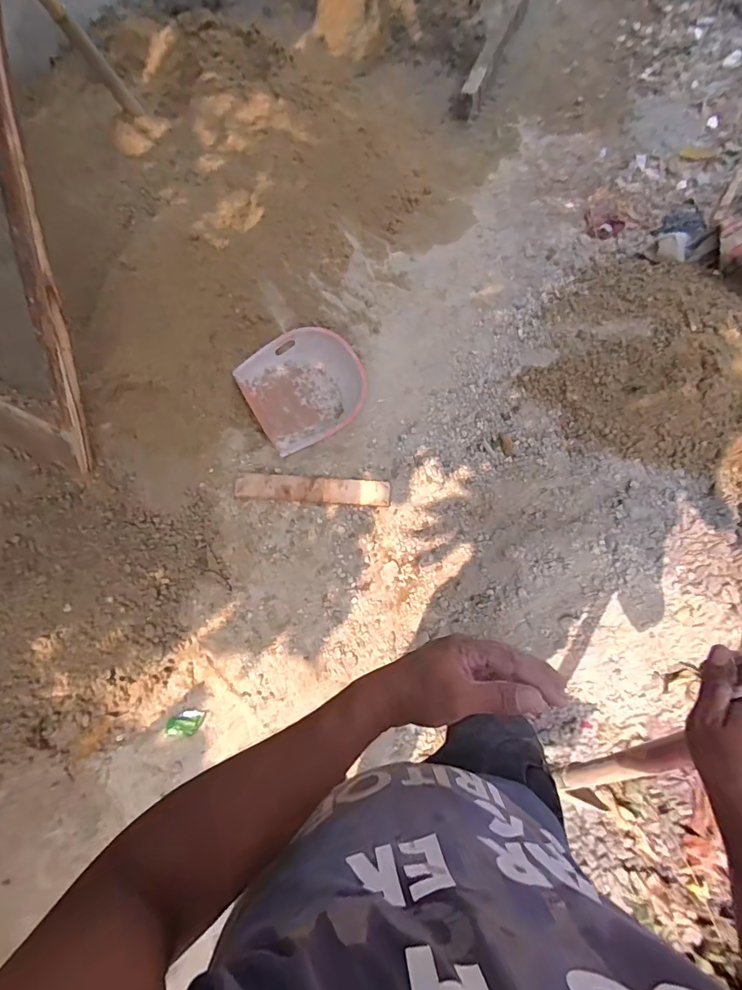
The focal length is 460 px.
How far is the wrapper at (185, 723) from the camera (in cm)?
129.9
